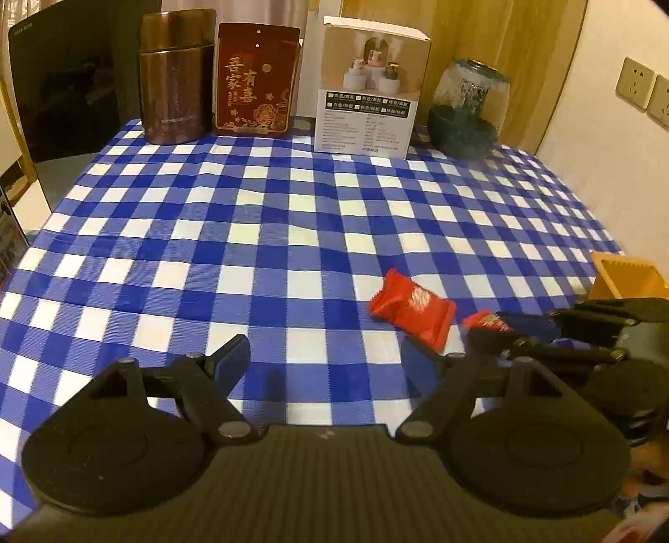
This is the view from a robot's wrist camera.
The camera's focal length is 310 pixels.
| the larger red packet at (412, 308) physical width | 3.6 cm |
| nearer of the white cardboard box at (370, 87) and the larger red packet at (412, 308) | the larger red packet |
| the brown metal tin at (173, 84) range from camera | 32.6 cm |
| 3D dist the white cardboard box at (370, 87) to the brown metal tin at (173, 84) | 25.7 cm |
